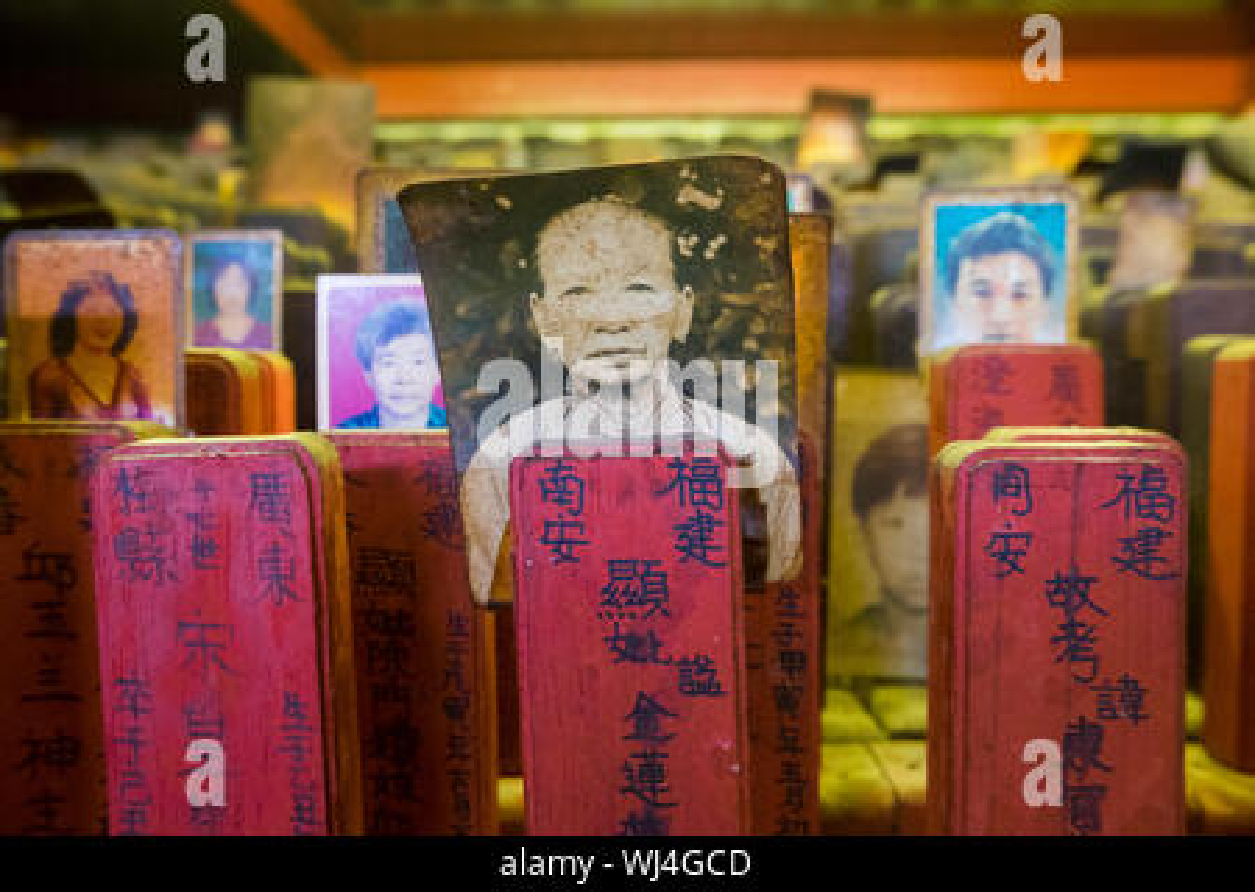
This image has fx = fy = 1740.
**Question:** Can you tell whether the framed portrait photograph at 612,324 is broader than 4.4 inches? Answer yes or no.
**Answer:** No.

